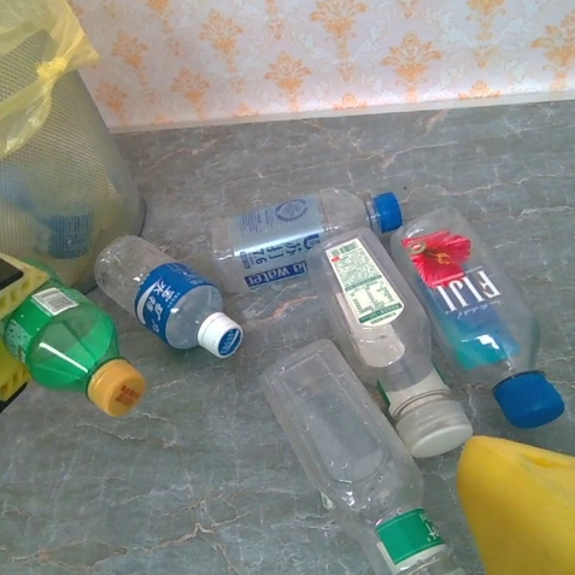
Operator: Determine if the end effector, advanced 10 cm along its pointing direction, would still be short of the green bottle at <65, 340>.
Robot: yes
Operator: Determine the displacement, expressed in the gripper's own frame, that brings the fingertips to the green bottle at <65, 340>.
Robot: left by 9.1 cm; down by 7.9 cm; forward by 16.4 cm
